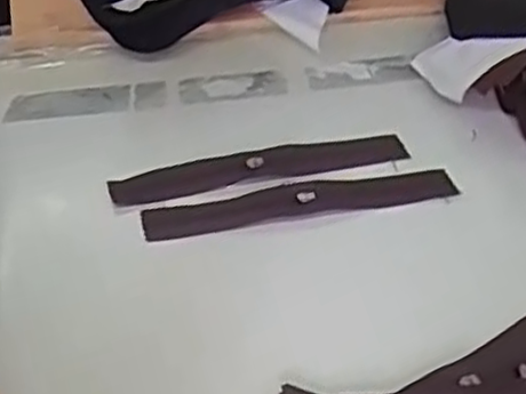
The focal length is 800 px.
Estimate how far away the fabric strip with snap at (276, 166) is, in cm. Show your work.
Edge pixels: (108, 193), (401, 142)
Actual size: about 18.3 cm
Size in pixels = sqrt((401 - 108)^2 + (193 - 142)^2) = 297 px
Depth = focal length * actual size / size in pixels = 800 * 18.3 / 297 = 49.3 cm
